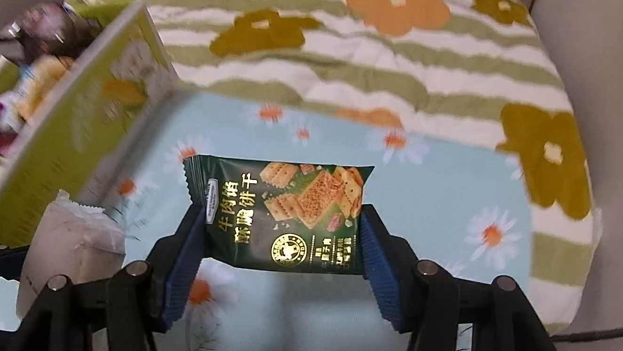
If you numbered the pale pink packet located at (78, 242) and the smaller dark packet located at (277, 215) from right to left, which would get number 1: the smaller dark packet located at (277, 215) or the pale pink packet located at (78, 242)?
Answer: the smaller dark packet
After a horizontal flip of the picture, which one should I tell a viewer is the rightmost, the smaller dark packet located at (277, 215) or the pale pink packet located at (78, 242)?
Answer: the pale pink packet
